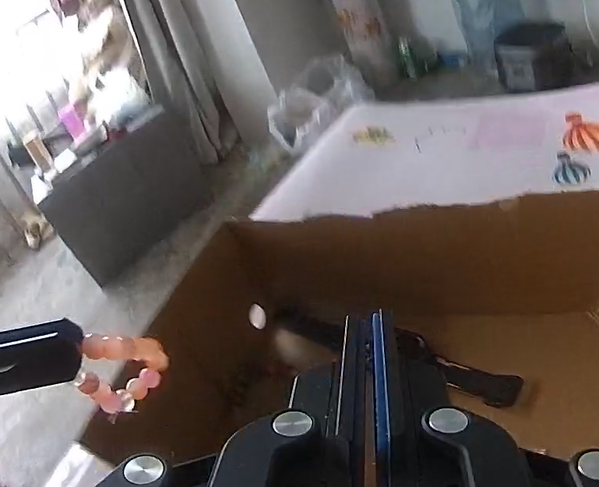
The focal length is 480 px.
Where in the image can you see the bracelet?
[127, 375]

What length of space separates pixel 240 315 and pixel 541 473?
1.155 feet

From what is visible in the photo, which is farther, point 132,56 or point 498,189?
point 132,56

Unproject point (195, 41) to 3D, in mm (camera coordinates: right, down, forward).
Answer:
(-427, -783, 1742)

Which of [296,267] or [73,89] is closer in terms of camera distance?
[296,267]

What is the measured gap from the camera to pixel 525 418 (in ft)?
0.90

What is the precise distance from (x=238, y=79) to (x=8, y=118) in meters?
1.34

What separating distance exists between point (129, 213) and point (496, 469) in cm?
164.9

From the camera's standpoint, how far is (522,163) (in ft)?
1.57

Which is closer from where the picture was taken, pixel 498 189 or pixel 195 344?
pixel 195 344

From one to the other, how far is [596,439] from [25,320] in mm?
1953

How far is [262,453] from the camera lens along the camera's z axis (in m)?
0.07

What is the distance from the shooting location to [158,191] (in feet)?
5.34

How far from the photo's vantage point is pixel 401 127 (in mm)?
642

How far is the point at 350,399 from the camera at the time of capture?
3.65 inches

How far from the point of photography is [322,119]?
163.9 cm

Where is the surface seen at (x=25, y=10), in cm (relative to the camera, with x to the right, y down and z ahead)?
(-151.7, -118.9, 203.6)

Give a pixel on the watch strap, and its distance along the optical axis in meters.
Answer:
(478, 385), 0.304 meters

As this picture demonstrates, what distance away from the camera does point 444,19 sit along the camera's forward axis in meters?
1.81
